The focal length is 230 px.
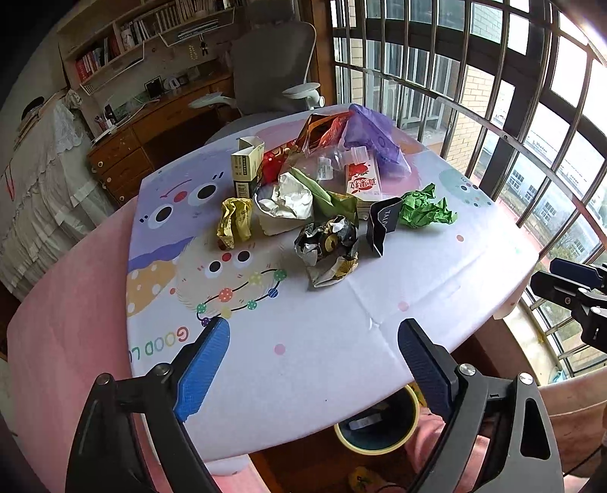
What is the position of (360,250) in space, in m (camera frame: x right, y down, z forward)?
(0.064, -0.013, 0.316)

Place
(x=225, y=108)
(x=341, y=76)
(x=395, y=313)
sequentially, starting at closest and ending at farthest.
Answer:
(x=395, y=313) → (x=341, y=76) → (x=225, y=108)

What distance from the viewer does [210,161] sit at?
497mm

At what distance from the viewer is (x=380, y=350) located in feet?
0.794

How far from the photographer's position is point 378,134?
353 millimetres

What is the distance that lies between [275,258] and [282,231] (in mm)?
43

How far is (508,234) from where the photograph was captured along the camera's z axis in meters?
0.308

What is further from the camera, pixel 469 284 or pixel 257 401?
pixel 469 284

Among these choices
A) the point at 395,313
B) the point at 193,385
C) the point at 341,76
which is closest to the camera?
the point at 193,385

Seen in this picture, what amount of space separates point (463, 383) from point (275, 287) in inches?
10.13

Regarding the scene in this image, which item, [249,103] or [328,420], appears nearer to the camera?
[328,420]

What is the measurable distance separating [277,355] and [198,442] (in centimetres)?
15.9

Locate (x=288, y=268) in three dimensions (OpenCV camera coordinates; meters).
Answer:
(-0.034, 0.011, 0.311)

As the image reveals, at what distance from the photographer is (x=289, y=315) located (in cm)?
27.5

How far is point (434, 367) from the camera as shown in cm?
7.1

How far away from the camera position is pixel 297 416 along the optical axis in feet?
0.688

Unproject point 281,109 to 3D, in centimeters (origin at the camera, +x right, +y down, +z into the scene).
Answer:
(-16.9, -79.4, 103.8)

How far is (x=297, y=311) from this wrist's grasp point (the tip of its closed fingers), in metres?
0.150

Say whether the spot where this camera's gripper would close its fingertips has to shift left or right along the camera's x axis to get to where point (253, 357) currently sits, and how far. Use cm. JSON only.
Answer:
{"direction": "left", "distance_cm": 7.0}

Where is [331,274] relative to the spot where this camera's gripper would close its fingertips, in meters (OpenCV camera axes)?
(0.021, -0.018, 0.142)

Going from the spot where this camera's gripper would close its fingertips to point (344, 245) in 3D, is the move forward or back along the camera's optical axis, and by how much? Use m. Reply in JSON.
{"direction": "forward", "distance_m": 0.135}

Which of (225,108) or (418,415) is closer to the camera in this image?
(418,415)

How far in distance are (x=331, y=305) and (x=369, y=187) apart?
7.07 inches

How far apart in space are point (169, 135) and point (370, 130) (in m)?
1.309

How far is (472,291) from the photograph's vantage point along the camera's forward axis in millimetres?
265

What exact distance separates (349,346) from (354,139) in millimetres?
384

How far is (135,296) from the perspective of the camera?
1.006ft
